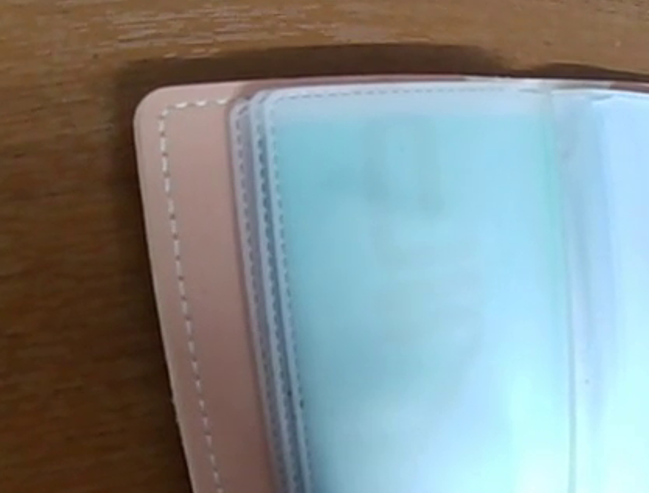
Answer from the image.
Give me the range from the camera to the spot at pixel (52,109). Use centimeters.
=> About 8.9 cm.
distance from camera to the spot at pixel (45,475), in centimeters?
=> Around 8.8 cm.
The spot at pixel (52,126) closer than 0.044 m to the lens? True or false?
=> false
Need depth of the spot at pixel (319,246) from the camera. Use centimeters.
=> Roughly 9.8 cm.
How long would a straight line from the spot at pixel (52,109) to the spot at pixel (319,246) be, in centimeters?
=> 4.5 cm
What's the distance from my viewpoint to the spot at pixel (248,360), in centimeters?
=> 9.7 cm, roughly.
